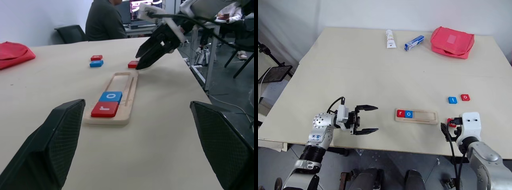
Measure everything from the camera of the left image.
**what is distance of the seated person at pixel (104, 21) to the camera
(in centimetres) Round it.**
98

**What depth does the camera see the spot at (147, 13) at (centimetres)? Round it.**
29

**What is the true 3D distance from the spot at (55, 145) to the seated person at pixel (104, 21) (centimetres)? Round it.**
104

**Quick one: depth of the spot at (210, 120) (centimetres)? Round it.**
8

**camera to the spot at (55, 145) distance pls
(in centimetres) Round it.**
6

